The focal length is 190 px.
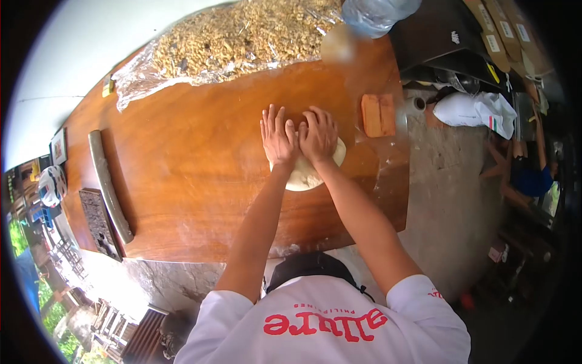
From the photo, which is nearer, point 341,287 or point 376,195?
point 341,287

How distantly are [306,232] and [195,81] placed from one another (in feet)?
1.96

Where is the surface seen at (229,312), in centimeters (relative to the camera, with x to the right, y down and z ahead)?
(-8.5, 18.3, 20.2)

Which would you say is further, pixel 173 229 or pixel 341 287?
pixel 173 229

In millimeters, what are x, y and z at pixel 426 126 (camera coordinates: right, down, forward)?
(1169, -462, 1245)

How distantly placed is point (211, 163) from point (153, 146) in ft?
0.84

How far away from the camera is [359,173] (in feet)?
1.84

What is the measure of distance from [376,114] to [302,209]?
37.4 centimetres

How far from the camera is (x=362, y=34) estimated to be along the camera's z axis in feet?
1.31

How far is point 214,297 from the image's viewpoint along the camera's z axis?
223 mm

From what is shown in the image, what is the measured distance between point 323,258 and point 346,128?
39.7 cm

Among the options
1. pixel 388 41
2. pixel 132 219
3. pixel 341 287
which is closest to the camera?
pixel 341 287

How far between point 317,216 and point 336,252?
0.533ft

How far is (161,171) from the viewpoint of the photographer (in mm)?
539

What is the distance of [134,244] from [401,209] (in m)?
1.17

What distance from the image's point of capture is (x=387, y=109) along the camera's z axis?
1.609 feet

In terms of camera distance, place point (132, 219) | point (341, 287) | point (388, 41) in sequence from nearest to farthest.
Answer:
point (341, 287) → point (388, 41) → point (132, 219)

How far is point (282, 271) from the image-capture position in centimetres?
52.1

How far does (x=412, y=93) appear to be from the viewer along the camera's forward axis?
1161mm

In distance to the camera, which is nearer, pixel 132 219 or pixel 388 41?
pixel 388 41

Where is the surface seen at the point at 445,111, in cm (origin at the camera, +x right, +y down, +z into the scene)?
(129.2, -58.0, 107.1)

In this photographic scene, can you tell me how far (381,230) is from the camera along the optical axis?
1.036 feet

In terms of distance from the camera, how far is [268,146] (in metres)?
0.48
